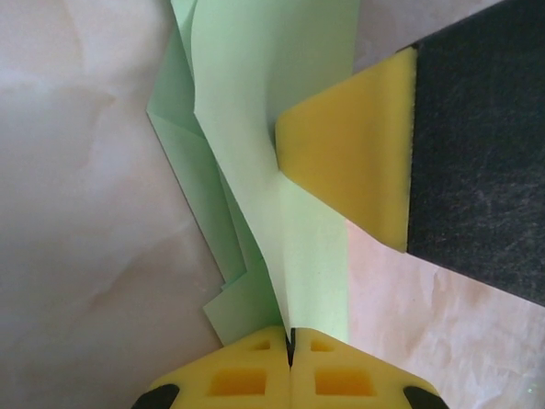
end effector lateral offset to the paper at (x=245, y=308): Left: 1.1 centimeters.
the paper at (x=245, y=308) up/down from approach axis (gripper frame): Up: 1.3 centimeters.
